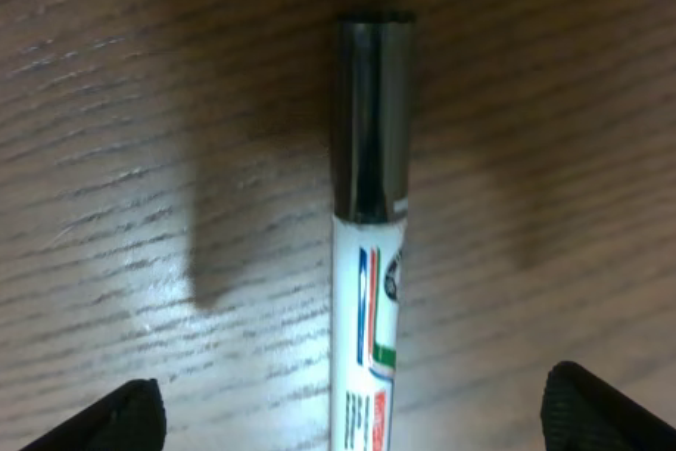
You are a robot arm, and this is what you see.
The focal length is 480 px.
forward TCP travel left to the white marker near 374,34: 0.6in
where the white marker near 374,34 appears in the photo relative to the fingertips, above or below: above
